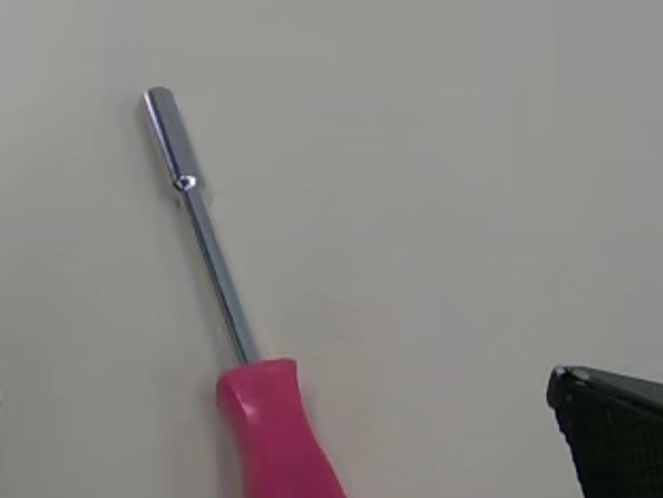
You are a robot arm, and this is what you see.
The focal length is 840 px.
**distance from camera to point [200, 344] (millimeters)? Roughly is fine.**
171 millimetres

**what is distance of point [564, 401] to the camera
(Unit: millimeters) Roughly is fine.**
103 millimetres

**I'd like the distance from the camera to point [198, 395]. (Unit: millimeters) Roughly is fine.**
164 millimetres

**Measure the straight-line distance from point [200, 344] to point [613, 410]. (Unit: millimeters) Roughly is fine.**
98 millimetres

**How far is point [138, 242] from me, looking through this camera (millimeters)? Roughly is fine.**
184 millimetres

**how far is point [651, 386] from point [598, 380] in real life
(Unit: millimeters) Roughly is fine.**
6 millimetres

